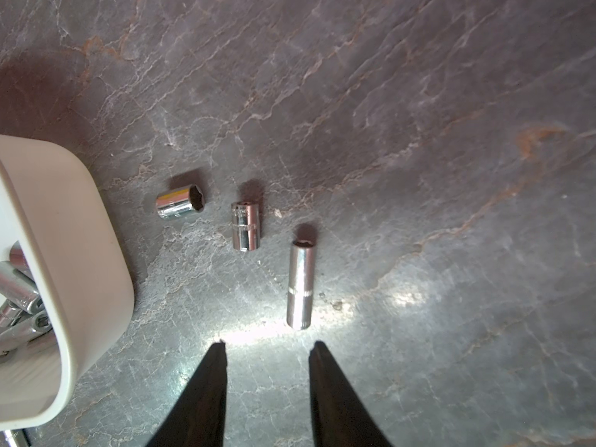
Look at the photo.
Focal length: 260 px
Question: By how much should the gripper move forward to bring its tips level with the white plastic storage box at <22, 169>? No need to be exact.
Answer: roughly 66 mm

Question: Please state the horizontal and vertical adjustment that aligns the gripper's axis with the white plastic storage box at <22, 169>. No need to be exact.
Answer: 127 mm left, 45 mm up

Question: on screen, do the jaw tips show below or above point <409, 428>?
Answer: above

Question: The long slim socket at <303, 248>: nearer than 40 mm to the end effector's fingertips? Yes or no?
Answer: no

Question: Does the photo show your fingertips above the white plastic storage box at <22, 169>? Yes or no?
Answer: no

